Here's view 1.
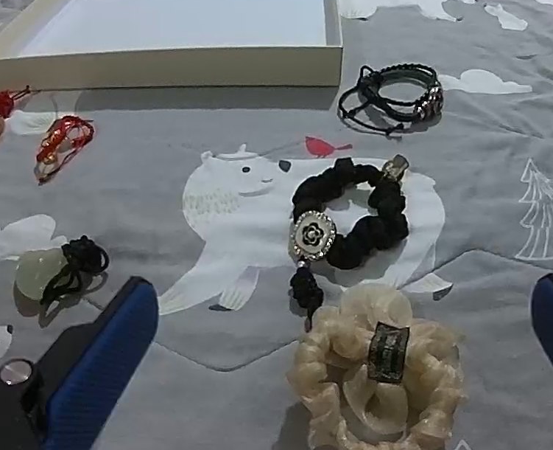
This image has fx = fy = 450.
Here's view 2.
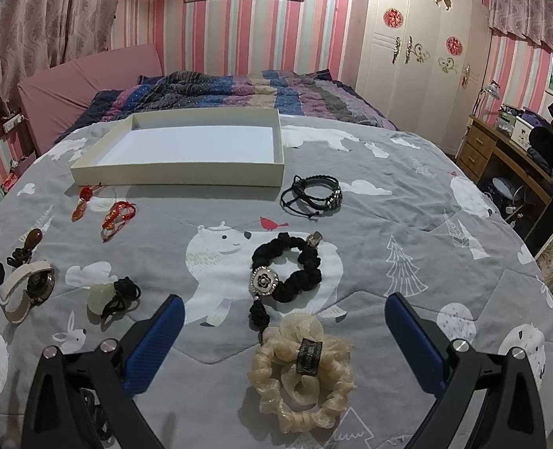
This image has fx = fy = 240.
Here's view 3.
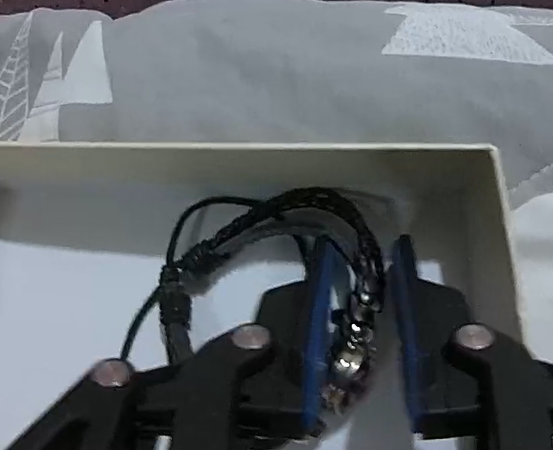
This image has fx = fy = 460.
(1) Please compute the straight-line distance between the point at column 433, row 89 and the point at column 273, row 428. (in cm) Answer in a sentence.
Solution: My estimate is 12.5 cm.
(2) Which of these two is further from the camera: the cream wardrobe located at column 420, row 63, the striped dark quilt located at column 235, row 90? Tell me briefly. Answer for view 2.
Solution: Probably the cream wardrobe.
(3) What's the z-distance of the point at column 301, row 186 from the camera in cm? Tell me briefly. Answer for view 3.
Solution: Somewhere near 12.9 cm.
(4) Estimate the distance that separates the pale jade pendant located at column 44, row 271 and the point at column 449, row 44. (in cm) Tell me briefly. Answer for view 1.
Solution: Roughly 37.1 cm.
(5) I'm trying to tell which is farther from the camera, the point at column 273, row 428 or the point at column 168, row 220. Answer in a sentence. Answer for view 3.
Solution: It's the point at column 168, row 220.
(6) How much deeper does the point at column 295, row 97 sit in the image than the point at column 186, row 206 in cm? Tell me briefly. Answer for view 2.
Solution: About 121.4 cm.
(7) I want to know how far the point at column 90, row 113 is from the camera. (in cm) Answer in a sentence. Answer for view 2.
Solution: The depth is 116.9 cm.
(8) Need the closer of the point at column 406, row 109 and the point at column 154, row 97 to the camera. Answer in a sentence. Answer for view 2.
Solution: It looks like the point at column 154, row 97 is nearer.
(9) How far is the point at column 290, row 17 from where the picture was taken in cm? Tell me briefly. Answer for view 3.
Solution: Estimated at 16.7 cm.
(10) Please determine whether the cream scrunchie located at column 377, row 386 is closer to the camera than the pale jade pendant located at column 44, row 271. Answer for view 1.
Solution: yes
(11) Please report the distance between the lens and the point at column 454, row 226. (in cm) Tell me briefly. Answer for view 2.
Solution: Somewhere near 28.2 cm.
